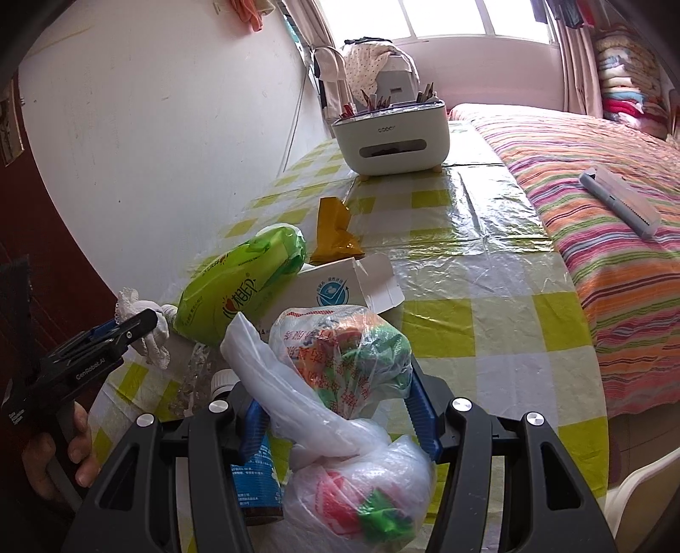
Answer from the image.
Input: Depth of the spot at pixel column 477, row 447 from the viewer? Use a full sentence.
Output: From the viewpoint of this photo, the spot at pixel column 477, row 447 is 54 millimetres away.
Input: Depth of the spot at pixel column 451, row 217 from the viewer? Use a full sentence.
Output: From the viewpoint of this photo, the spot at pixel column 451, row 217 is 287 millimetres away.
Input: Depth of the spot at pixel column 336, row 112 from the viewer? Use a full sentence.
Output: From the viewpoint of this photo, the spot at pixel column 336, row 112 is 1380 millimetres away.
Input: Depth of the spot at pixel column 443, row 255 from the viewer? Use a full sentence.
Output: From the viewpoint of this photo, the spot at pixel column 443, row 255 is 243 millimetres away.
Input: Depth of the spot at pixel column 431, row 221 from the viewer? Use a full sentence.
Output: From the viewpoint of this photo, the spot at pixel column 431, row 221 is 293 millimetres away.
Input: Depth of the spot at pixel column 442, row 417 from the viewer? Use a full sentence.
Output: From the viewpoint of this photo, the spot at pixel column 442, row 417 is 71 millimetres away.
